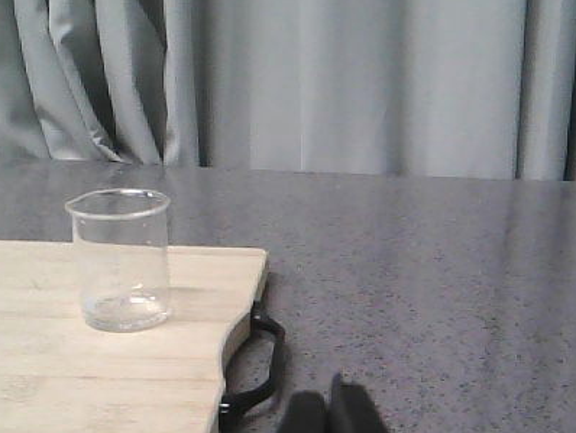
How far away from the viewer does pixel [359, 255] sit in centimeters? Around 51.5 cm
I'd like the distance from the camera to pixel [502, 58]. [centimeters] Around 71.5 cm
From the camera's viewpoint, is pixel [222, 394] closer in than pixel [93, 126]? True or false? True
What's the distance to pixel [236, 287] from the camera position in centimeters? Around 40.8 cm
